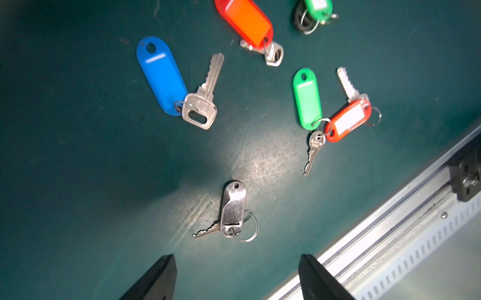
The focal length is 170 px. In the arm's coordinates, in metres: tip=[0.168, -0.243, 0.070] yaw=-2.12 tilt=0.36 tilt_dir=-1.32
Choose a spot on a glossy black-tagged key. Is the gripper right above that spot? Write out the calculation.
Glossy black-tagged key: at (232, 208)
Going straight down, the gripper lands at: (221, 203)
Gap right in the picture ≈ 0.009 m
Gap up in the picture ≈ -0.005 m
Picture right, in the arm's axes = (cos(yaw), sin(yaw)) = (cos(-2.12), sin(-2.12)) = (-0.522, -0.853)
Picture up, in the arm's axes = (-sin(yaw), cos(yaw)) = (0.853, -0.522)
Move = gap right × picture right + gap up × picture up = 0.009 × (-0.522, -0.853) + (-0.005) × (0.853, -0.522) = (-0.009, -0.005) m
Goal = tip + move = (0.168, -0.243) + (-0.009, -0.005) = (0.159, -0.248) m
Distance to move = √((-0.009)² + (-0.005)²) = 0.010 m
Lined up (within 0.02 m)? 0.010 < 0.02, so yes
